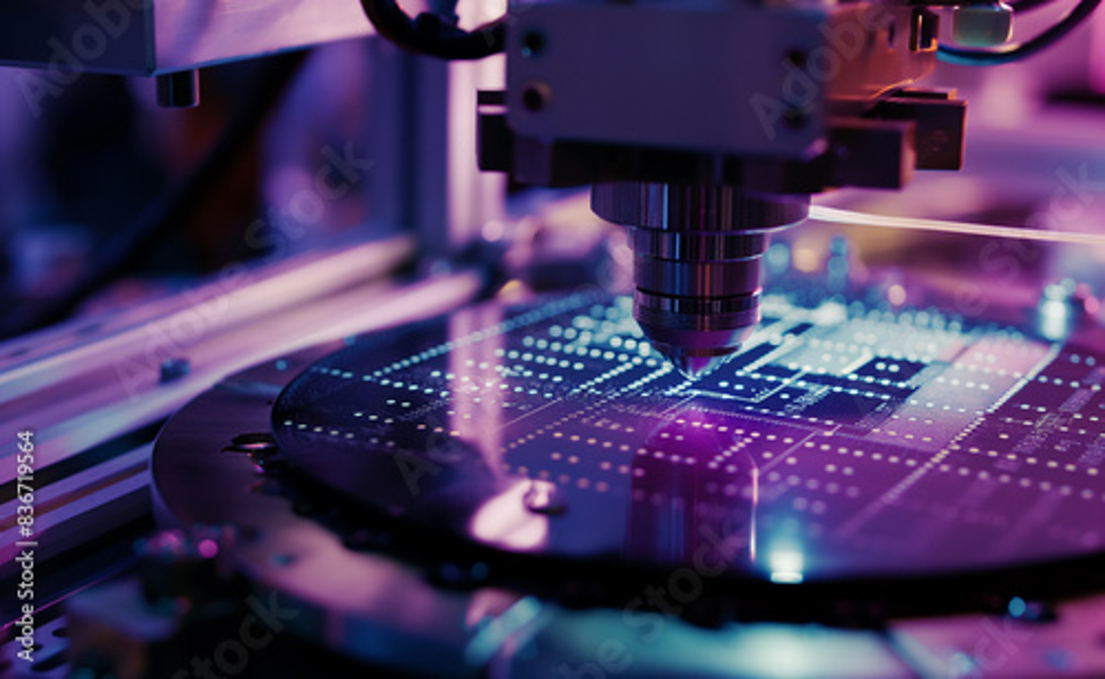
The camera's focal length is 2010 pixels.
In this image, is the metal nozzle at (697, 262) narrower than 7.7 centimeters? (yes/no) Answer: yes
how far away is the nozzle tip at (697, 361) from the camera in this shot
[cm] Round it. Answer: Maybe 58 centimeters.
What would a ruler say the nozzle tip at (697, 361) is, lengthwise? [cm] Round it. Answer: close to 2 centimeters
